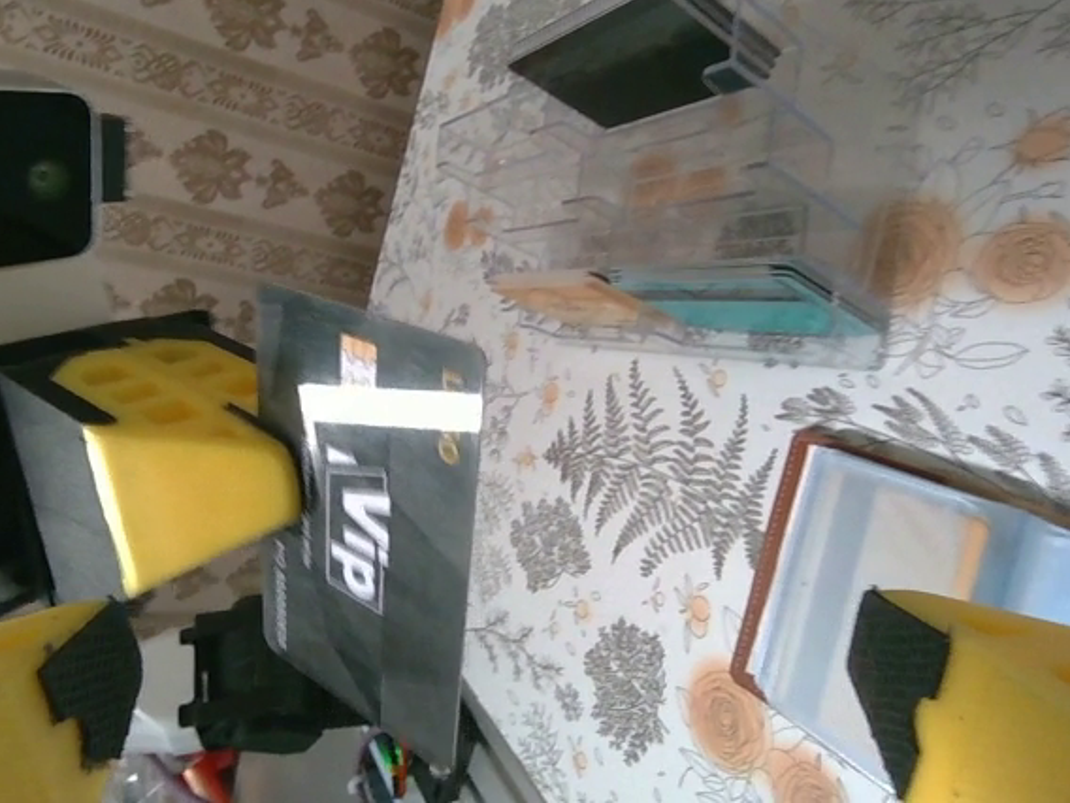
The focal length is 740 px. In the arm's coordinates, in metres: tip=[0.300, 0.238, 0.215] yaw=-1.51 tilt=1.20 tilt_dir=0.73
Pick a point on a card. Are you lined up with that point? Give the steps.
Card: at (413, 581)
Going straight down, the gripper lands: right of the picture
Offset right in the picture ≈ -0.039 m
Offset up in the picture ≈ 0.008 m
Picture right, in the arm's axes = (cos(yaw), sin(yaw)) = (cos(-1.51), sin(-1.51)) = (0.061, -0.998)
Picture up, in the arm's axes = (-sin(yaw), cos(yaw)) = (0.998, 0.061)
Move = offset right × picture right + offset up × picture up = -0.039 × (0.061, -0.998) + 0.008 × (0.998, 0.061) = (0.006, 0.039) m
New position = tip + move = (0.300, 0.238) + (0.006, 0.039) = (0.306, 0.277) m
Length of the move = √(0.006² + 0.039²) = 0.039 m
Lined up (within 0.02 m)? 0.039 ≥ 0.02, so no
